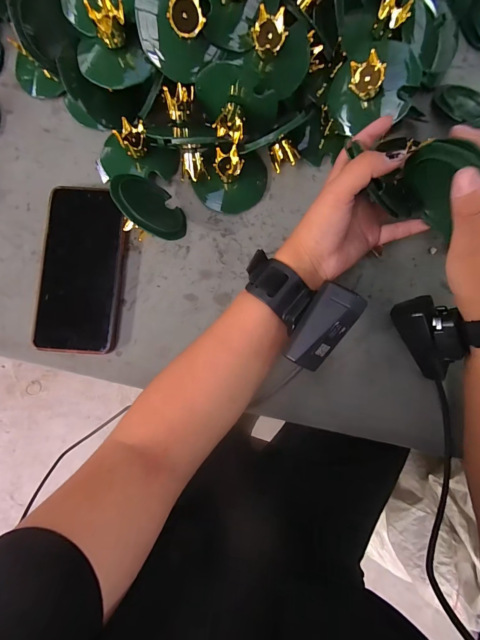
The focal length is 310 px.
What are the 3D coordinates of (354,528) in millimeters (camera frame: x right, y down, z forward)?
(154, 281, 412)

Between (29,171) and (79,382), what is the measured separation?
2.659 ft

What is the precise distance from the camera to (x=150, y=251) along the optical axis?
31.6cm

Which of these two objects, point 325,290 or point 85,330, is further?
point 85,330

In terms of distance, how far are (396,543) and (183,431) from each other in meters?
0.599

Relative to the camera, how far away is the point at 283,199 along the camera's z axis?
1.059ft

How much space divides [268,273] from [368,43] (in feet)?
0.817

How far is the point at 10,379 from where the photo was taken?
0.982 metres

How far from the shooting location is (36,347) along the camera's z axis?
0.981ft

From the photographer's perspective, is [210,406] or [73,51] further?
[73,51]

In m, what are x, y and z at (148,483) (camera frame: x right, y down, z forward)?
(-0.065, 0.117, 0.218)

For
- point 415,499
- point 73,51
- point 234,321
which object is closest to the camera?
point 234,321

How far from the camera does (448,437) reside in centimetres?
29.1

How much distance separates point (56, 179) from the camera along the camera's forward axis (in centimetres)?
31.9

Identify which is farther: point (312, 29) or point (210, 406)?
point (312, 29)

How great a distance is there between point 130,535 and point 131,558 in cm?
1.3

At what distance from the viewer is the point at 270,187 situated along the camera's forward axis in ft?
1.060

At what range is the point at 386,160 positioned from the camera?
0.215m

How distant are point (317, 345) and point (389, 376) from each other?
0.381 feet

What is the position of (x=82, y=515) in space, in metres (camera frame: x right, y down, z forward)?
(-0.094, 0.116, 0.181)

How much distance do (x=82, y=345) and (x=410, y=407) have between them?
326 mm

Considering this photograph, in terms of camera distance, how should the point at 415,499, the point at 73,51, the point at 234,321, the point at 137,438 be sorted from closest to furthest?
the point at 137,438 < the point at 234,321 < the point at 73,51 < the point at 415,499

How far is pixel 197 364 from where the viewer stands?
249mm
